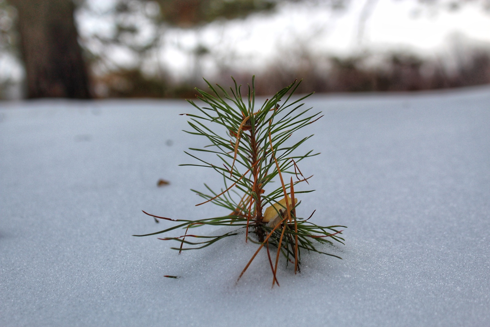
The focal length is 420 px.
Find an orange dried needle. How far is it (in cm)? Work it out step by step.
Position in the image: (295, 226)
Endpoints: (292, 178), (296, 272)
Size in pixels = √((296 − 292)² + (272 − 178)²) = 94 px
Actual size ≈ 4.5 cm
Depth = focal length × actual size / size in pixels = 420 × 4.5 / 94 = 20.1 cm
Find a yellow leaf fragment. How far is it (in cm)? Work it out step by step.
Position in the image: (276, 209)
Endpoints: (263, 222), (296, 198)
Size in pixels = √((296 − 263)² + (222 − 198)²) = 41 px
Actual size ≈ 2.1 cm
Depth = focal length × actual size / size in pixels = 420 × 2.1 / 41 = 21.5 cm
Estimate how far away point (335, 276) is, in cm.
20.8
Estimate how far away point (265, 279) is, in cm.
20.2
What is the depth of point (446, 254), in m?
0.235
